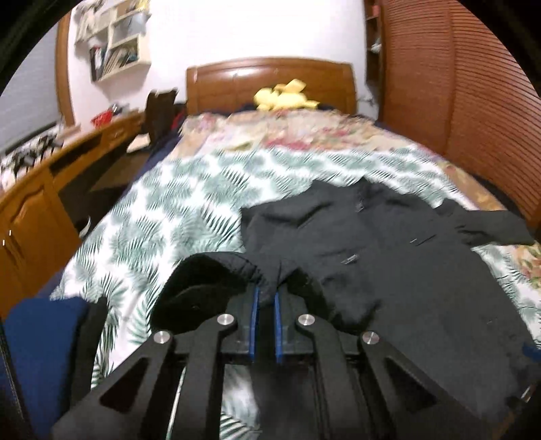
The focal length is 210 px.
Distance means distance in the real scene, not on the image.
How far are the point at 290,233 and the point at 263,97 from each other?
1.321 meters

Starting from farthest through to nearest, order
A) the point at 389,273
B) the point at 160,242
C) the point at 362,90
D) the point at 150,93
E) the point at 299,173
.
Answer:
the point at 362,90 > the point at 150,93 > the point at 299,173 > the point at 160,242 > the point at 389,273

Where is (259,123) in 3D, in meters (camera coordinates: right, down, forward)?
(-0.060, -0.645, 1.206)

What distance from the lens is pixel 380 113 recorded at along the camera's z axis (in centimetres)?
130.6

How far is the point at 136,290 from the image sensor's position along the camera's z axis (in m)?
0.284

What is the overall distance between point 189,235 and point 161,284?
0.120 metres

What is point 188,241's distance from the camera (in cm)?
36.8

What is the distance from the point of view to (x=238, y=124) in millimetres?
1205

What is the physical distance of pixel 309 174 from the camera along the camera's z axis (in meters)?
0.596

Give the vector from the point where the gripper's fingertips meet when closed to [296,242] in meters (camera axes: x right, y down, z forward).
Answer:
(0.049, -0.005, 0.239)

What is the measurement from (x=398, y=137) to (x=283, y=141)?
0.582 metres

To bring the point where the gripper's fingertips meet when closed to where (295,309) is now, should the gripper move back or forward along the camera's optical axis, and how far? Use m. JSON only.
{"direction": "back", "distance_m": 0.045}

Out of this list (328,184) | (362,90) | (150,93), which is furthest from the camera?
(362,90)

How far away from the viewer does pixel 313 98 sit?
1.451 m

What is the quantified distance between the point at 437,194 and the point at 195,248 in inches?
27.04

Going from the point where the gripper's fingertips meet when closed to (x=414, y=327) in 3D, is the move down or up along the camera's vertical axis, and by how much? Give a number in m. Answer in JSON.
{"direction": "down", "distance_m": 0.106}

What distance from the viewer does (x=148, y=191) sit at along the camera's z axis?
579 millimetres

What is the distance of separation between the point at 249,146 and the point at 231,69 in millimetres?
1067

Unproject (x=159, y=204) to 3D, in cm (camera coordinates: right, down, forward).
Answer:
(-29.1, -5.7, 50.0)

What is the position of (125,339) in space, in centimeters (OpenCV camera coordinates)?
(-20.7, 16.4, 21.4)

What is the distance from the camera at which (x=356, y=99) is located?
1.585m

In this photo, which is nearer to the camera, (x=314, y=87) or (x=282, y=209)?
(x=282, y=209)

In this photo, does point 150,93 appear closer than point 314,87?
Yes

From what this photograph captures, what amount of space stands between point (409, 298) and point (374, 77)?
1.954 metres

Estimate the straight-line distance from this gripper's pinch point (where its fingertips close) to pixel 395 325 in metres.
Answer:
0.218

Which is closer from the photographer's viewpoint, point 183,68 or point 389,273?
point 389,273

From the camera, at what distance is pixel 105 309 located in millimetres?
232
